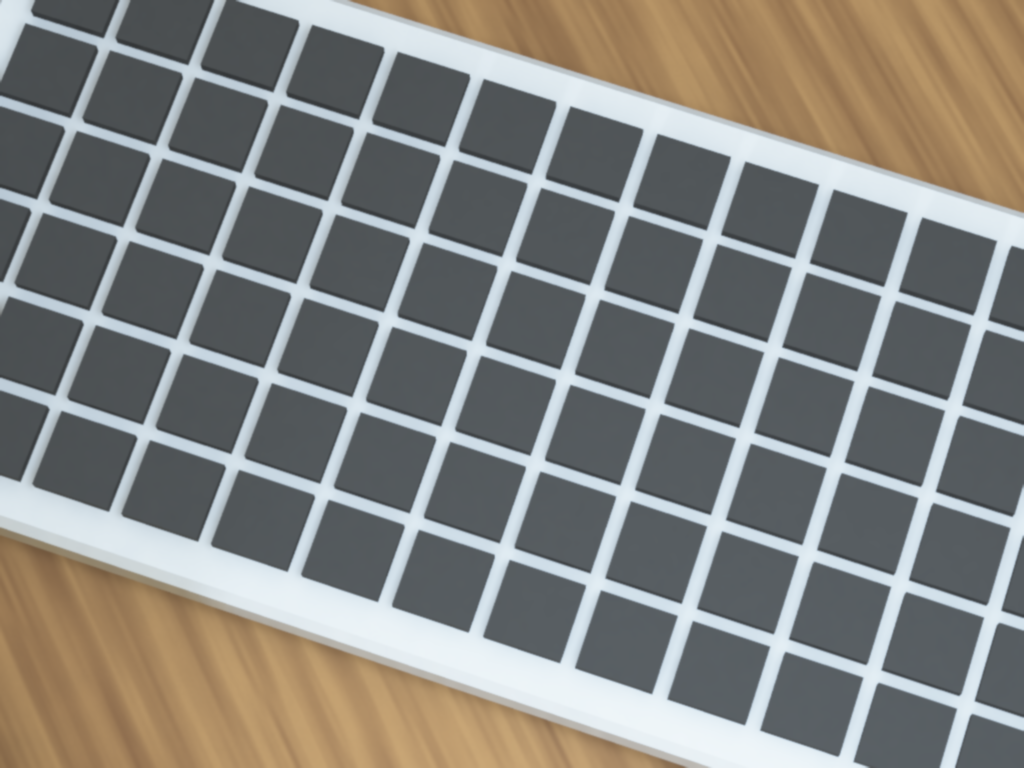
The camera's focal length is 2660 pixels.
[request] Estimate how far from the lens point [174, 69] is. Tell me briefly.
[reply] Approximately 556 mm.
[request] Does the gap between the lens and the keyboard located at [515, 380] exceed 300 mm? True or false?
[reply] True.
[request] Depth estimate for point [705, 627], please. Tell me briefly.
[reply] Roughly 521 mm from the viewpoint.
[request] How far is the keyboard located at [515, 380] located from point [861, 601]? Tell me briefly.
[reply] Approximately 82 mm.
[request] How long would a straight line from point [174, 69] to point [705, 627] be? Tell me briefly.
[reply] They're about 161 mm apart.
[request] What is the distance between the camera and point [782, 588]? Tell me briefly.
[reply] It's 523 mm away.
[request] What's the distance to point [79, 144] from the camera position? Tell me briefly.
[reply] It's roughly 549 mm from the lens.
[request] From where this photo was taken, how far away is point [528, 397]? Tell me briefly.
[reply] 533 mm or so.
